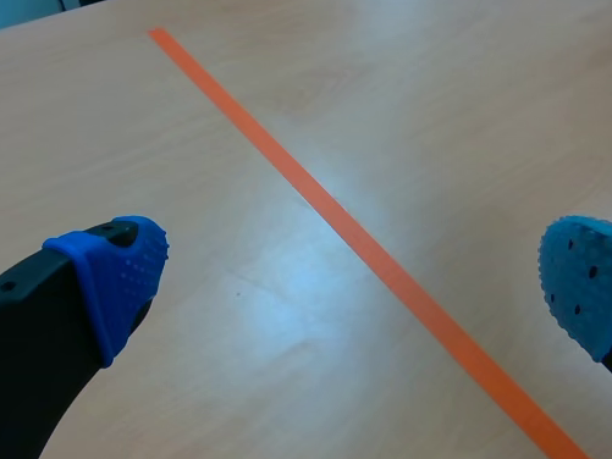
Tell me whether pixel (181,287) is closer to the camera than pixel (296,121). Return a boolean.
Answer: true
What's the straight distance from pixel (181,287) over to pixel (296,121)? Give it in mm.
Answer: Around 196 millimeters, point to point.
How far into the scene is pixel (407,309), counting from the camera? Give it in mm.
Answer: About 340 millimeters.
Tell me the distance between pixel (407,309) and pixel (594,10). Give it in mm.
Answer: I get 524 millimeters.
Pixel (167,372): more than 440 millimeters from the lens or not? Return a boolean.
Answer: false
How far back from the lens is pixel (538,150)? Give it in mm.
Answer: 441 millimeters or so.
